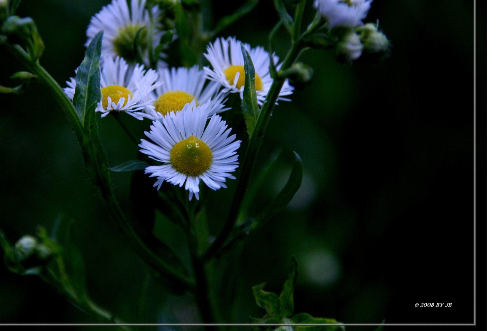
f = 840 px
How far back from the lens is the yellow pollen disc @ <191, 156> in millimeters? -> 146 mm
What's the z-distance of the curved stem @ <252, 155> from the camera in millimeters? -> 143 mm
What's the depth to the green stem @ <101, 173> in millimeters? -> 145 mm
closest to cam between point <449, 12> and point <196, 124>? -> point <196, 124>
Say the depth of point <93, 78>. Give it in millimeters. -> 143 mm
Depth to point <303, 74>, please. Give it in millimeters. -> 135 mm
